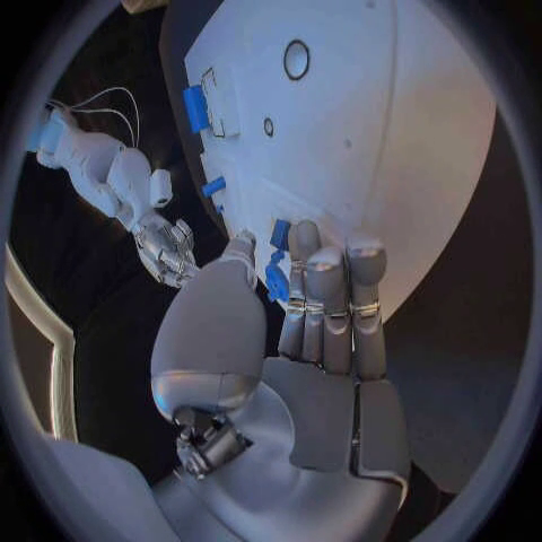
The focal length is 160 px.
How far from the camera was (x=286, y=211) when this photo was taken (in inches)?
6.01

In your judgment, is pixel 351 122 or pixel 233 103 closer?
pixel 351 122

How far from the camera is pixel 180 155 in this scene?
17.90 inches

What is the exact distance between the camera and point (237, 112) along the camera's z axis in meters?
0.13

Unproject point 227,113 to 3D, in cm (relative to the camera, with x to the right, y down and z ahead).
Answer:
(-5.1, -14.1, 13.0)

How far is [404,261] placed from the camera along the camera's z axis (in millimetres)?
77

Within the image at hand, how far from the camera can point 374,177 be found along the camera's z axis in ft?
0.23

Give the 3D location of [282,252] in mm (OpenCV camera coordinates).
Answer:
(12, -21, 202)

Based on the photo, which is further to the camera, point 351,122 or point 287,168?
point 287,168

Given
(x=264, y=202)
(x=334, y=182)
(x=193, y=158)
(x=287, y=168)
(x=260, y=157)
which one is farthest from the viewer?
(x=193, y=158)

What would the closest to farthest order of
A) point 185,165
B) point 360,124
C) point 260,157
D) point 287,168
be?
1. point 360,124
2. point 287,168
3. point 260,157
4. point 185,165

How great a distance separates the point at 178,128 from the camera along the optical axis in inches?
14.61

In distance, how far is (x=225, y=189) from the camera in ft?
0.78

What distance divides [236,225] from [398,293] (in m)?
0.27

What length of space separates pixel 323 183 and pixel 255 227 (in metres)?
0.15

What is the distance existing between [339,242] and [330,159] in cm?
5.2

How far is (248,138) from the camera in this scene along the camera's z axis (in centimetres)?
14.0

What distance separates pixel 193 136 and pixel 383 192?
408mm

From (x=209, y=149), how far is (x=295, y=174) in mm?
227

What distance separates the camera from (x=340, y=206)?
95 mm

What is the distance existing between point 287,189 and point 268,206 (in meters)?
0.05

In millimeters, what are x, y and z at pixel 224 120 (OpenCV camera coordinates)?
(-55, -136, 133)

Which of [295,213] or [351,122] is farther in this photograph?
[295,213]
